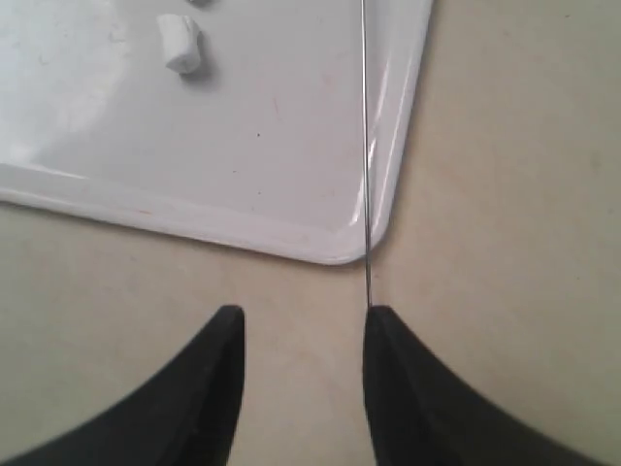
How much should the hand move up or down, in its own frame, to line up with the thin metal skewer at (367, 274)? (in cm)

5.0 cm down

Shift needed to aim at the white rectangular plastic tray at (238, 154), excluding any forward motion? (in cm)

3.5 cm left / 1.3 cm up

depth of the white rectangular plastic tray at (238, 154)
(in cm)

About 25.1 cm

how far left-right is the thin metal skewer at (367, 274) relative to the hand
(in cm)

3.4 cm right

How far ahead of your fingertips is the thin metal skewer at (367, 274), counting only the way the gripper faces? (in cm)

About 12.9 cm

